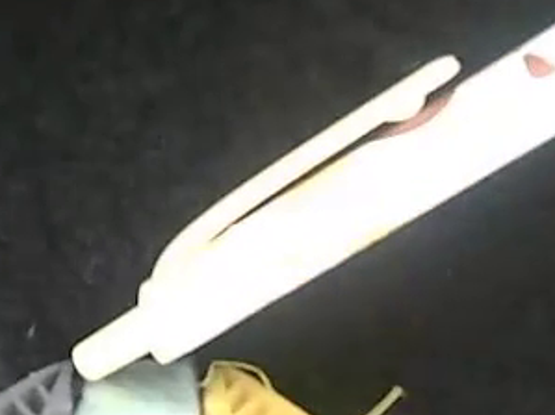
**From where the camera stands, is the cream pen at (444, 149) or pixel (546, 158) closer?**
cream pen at (444, 149)

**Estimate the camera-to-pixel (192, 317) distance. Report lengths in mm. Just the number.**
115

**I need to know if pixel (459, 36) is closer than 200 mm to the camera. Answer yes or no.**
Yes.

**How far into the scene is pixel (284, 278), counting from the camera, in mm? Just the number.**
112

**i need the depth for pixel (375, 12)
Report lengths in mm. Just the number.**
115

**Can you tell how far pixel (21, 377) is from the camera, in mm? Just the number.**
133

